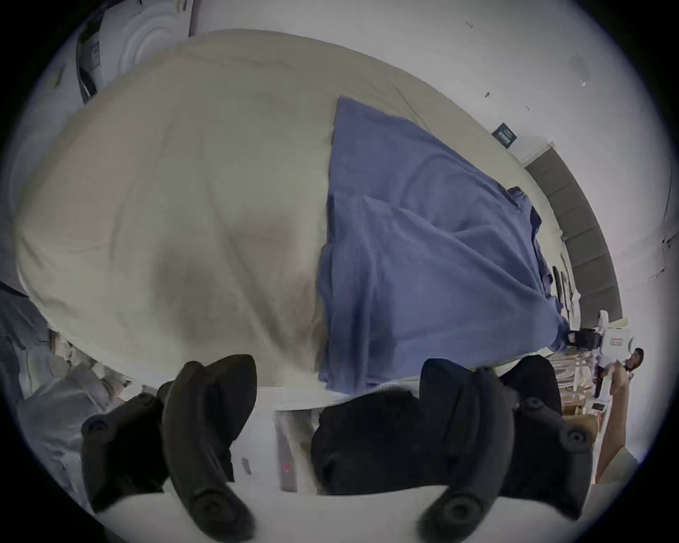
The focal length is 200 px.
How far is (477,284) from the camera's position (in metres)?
0.207

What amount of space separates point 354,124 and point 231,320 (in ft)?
0.893

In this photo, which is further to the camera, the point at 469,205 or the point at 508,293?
the point at 469,205

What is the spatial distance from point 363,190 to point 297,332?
0.145 meters

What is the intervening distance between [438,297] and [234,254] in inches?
7.18

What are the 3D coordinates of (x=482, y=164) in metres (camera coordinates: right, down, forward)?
(0.364, -0.275, 0.381)

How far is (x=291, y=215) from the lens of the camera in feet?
0.510

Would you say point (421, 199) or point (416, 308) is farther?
point (421, 199)

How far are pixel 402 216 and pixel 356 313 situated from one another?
0.356ft

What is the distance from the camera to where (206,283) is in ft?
0.391

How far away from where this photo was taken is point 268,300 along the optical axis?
13.3 cm

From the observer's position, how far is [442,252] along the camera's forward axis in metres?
0.199

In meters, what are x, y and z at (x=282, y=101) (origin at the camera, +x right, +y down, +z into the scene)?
(-0.078, -0.230, 0.198)

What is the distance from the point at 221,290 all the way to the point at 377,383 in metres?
0.140

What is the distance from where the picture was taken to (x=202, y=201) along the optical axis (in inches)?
5.18

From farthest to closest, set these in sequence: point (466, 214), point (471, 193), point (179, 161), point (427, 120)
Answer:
point (427, 120), point (471, 193), point (466, 214), point (179, 161)

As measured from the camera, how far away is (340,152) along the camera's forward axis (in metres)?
0.196

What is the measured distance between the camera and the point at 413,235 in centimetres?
19.0

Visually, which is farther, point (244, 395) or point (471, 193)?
point (471, 193)

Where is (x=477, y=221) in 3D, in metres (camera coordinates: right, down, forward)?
(0.209, -0.078, 0.254)

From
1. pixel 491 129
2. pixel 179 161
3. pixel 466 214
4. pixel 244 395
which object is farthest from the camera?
pixel 491 129

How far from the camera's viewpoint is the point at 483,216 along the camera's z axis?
265mm

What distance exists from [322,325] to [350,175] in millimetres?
148
